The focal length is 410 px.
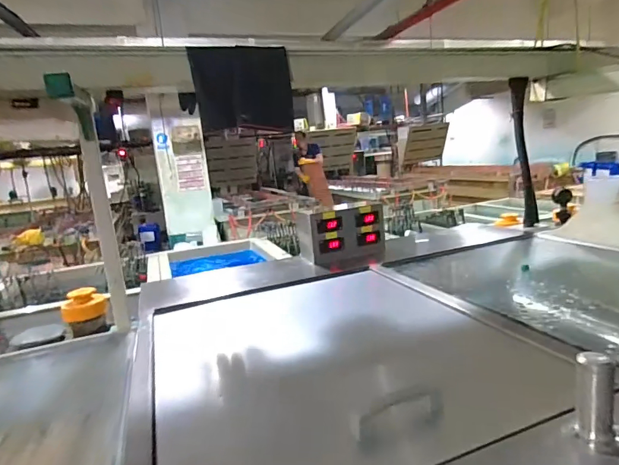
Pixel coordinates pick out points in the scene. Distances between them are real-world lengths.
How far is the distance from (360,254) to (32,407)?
1086mm

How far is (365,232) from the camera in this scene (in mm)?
1545

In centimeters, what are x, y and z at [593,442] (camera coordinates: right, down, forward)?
(35.5, 26.1, 51.2)

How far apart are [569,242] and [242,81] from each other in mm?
1255

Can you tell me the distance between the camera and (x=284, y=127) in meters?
1.279

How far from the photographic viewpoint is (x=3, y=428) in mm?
982

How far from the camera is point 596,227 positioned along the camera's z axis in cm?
148.8

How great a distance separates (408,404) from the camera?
0.594 meters

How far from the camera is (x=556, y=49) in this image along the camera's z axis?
179.0 cm

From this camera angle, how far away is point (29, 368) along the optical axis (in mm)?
1125

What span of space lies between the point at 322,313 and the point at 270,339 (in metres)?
0.191

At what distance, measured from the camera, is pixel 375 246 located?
1.555 metres

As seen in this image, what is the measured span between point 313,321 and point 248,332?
0.221 meters

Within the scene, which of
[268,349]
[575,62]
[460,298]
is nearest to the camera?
[460,298]

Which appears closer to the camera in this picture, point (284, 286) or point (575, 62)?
point (284, 286)

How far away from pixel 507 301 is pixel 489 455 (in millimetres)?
584

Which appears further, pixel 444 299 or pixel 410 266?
pixel 410 266

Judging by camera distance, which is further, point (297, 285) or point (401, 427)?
point (297, 285)

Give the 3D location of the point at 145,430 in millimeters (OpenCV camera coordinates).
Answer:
(-249, 301, 623)

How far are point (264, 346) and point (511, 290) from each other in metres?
0.735

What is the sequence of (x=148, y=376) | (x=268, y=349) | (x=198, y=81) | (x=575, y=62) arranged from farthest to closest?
(x=575, y=62) > (x=268, y=349) > (x=198, y=81) > (x=148, y=376)

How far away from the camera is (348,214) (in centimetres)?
150.3

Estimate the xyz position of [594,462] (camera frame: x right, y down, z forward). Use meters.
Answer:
(0.339, 0.274, 0.489)
